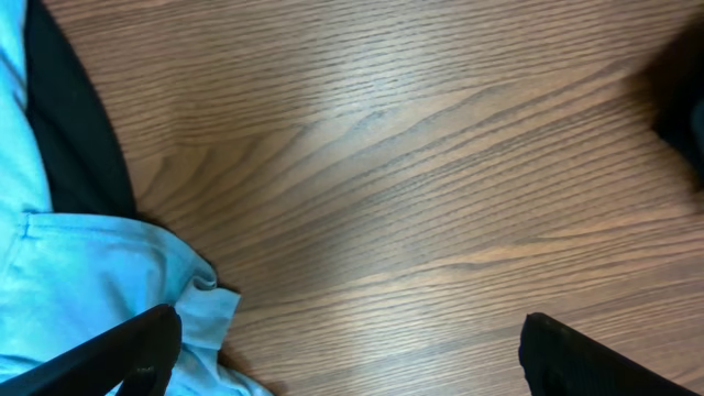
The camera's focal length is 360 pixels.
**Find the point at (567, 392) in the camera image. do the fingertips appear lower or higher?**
higher

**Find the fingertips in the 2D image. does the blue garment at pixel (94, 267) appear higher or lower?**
higher

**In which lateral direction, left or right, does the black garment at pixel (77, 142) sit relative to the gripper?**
left

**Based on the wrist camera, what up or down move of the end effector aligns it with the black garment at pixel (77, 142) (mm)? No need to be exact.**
up: 7 millimetres

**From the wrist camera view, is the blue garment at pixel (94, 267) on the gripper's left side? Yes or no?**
yes

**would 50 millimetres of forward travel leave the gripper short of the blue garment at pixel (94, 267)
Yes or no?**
yes

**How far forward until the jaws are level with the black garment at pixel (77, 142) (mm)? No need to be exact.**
roughly 141 millimetres

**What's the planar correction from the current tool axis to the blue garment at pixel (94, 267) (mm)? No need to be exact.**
left: 160 millimetres / down: 62 millimetres

